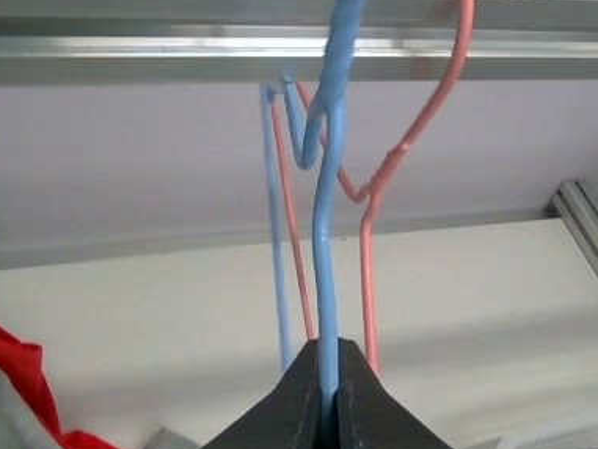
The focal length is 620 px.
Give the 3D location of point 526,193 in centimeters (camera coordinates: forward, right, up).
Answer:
(84.2, 31.6, 4.3)

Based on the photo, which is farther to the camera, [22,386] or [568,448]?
[568,448]

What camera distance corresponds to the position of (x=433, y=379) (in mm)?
658

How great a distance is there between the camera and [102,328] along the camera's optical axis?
0.634 meters

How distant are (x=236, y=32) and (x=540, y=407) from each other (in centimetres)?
62.8

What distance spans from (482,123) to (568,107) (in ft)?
0.367

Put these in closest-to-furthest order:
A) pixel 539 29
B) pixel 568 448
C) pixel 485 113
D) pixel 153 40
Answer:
pixel 153 40
pixel 539 29
pixel 568 448
pixel 485 113

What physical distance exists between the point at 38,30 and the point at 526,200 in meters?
0.806

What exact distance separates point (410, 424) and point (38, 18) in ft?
0.390

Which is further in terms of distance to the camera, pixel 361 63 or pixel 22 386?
pixel 22 386

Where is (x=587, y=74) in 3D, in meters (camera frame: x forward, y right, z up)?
(0.194, 0.092, 0.048)

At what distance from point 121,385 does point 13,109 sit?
0.880 feet

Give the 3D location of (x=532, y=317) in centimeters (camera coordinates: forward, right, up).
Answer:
(73.4, 28.8, -11.4)

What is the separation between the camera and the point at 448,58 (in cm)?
17.3

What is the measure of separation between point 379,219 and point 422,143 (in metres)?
0.131

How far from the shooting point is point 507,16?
0.173 metres

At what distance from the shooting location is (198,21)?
152 millimetres

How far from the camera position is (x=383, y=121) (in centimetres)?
66.6

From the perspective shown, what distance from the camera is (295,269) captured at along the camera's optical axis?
0.700 m

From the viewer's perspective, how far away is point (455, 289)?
2.430ft

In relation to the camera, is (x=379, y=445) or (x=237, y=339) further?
(x=237, y=339)

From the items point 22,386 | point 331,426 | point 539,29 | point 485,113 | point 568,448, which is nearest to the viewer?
point 331,426

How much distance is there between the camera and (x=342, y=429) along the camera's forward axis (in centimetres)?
9.0
